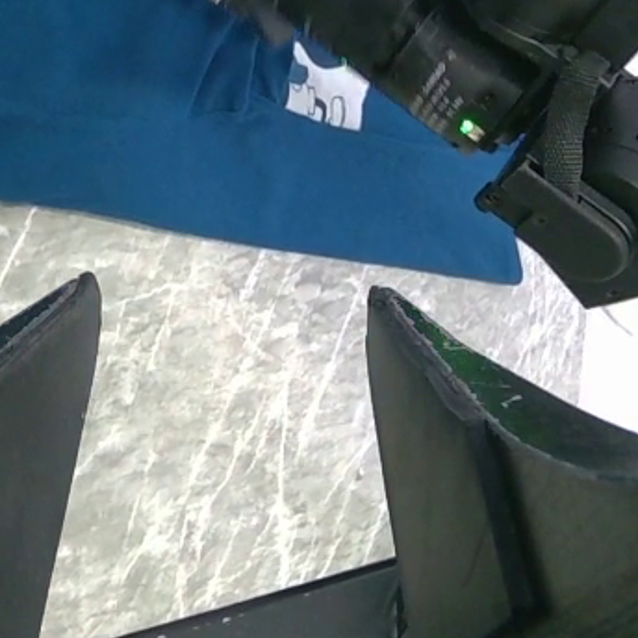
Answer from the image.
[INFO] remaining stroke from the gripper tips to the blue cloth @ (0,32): 19.7 cm
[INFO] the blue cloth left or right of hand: Left
